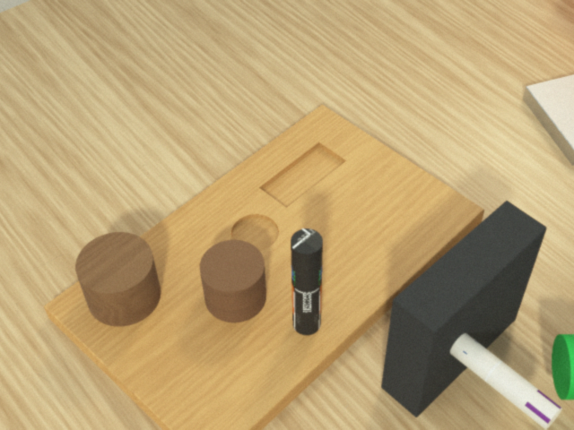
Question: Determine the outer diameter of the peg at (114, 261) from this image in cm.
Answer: 3.7

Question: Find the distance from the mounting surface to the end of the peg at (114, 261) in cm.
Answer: 2.9

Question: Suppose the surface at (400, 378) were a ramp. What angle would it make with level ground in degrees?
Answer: 90

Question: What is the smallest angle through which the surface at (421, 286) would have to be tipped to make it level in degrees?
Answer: 0

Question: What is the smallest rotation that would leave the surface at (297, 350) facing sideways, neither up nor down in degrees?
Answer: 90

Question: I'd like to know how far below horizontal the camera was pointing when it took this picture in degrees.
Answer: 50

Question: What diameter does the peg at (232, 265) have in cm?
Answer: 3.2

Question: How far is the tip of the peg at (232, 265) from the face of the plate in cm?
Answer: 2.7

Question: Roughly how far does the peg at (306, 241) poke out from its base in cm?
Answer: 6.7

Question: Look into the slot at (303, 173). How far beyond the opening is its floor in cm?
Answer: 0.4

